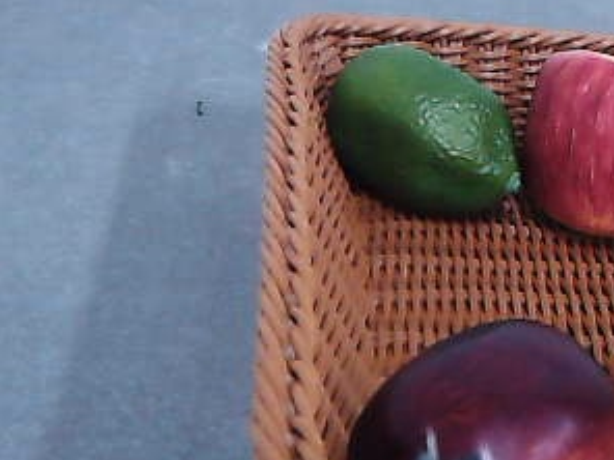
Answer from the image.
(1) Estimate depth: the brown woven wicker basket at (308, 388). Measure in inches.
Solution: 8.2 inches
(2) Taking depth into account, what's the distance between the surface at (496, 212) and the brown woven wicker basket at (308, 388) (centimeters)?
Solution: 18.9 centimeters
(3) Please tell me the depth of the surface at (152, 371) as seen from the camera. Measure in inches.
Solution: 12.2 inches
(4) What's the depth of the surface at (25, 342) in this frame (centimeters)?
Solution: 32.0 centimeters
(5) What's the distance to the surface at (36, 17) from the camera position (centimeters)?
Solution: 54.5 centimeters
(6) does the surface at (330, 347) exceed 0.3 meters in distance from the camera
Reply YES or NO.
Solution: NO
